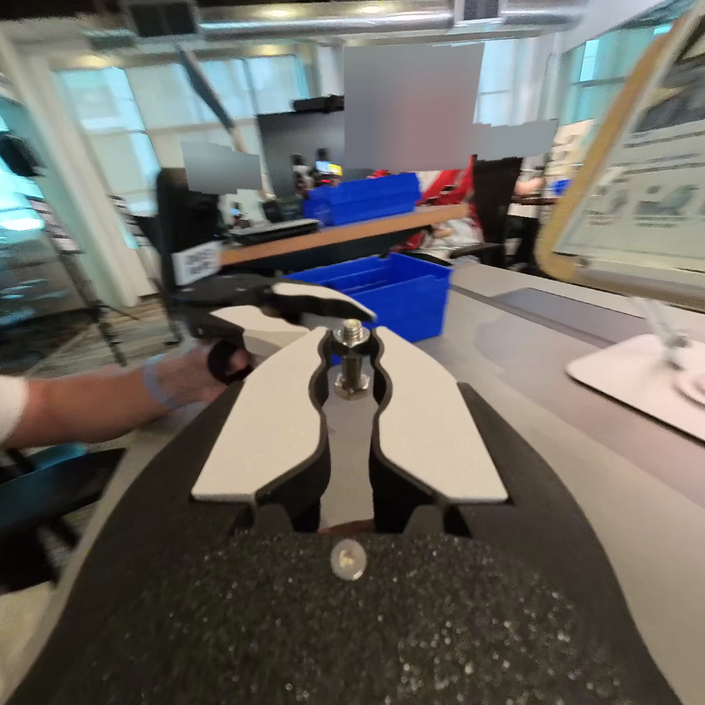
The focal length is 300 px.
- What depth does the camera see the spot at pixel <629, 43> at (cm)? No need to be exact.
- 440 cm
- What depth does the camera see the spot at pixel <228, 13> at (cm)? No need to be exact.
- 315 cm
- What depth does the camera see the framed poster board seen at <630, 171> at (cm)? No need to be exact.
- 26 cm
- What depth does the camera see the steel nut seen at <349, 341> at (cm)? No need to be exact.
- 12 cm
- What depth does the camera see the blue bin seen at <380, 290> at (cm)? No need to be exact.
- 40 cm
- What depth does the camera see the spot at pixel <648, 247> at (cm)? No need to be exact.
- 24 cm
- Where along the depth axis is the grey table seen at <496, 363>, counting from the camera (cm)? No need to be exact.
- 38 cm
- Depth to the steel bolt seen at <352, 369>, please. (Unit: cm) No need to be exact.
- 13 cm
